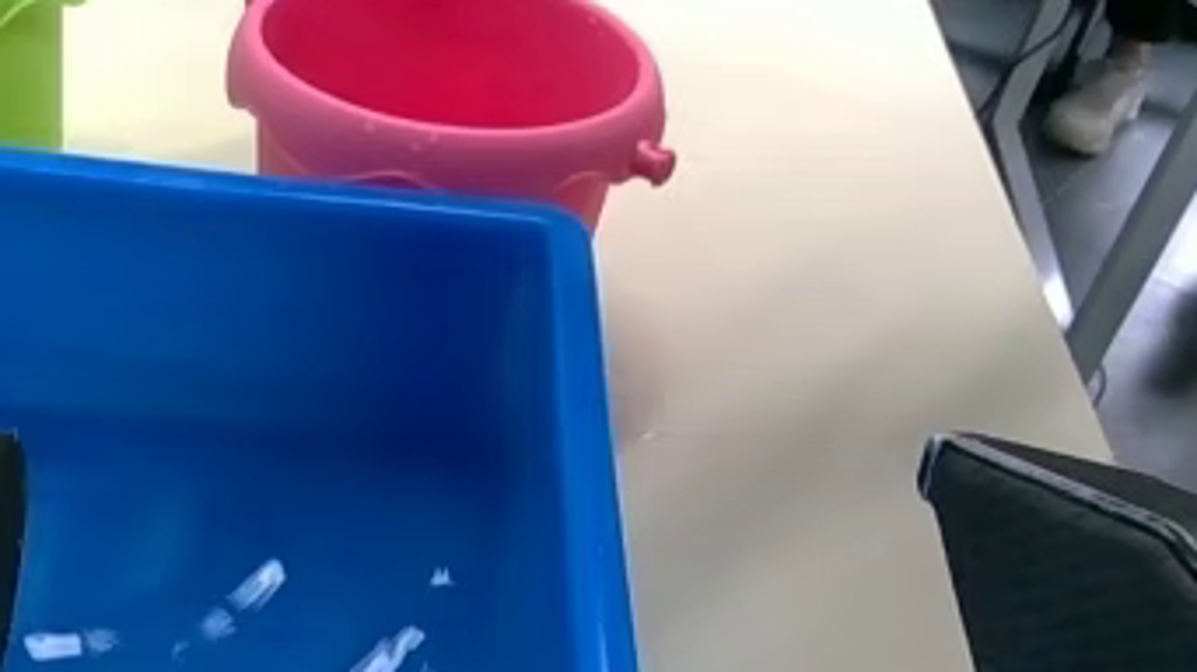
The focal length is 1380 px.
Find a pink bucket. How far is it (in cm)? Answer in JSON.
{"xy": [414, 75], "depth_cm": 40.1}
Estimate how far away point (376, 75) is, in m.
0.398
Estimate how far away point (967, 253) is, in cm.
48.4
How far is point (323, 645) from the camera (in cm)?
29.1
